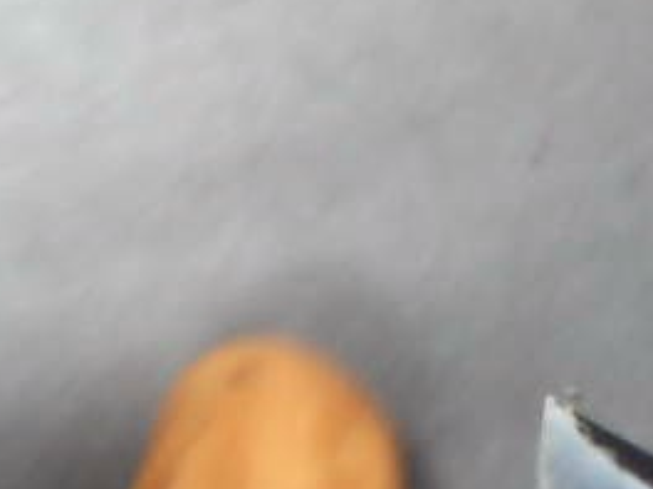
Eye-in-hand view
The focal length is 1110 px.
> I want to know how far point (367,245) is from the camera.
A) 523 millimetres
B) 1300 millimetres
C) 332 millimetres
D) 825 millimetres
C
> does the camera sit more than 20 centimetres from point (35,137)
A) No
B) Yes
B
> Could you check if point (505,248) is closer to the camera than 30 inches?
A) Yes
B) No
A
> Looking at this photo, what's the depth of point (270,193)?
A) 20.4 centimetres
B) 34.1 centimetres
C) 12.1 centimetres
B
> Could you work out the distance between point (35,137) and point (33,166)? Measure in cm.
1.2 centimetres
